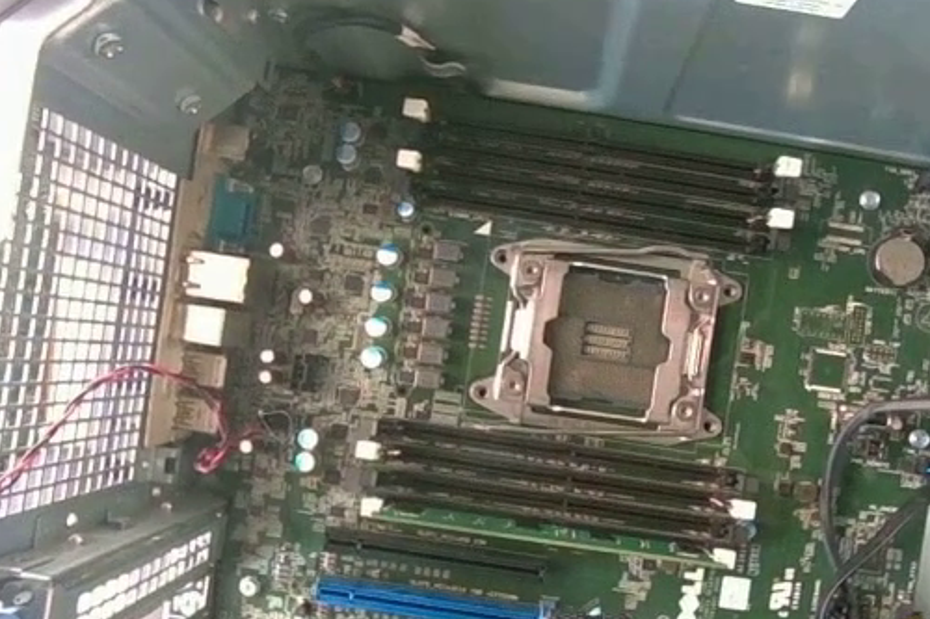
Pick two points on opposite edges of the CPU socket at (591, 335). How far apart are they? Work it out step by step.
Actual size ≈ 8.4 cm
Opposite edges: (504, 324), (708, 351)
Apparent size = √((708 - 504)² + (351 - 324)²) = 206 px
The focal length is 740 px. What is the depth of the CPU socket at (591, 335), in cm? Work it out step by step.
Distance from the camera = focal length · actual size / apparent size = 740 · 8.4 / 206 = 30.2 cm
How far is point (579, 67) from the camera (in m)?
0.27
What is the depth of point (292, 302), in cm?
30.2
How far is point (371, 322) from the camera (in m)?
0.30
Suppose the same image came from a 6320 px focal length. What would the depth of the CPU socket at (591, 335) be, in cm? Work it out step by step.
Distance from the camera = focal length · actual size / apparent size = 6320 · 8.4 / 206 = 257.7 cm
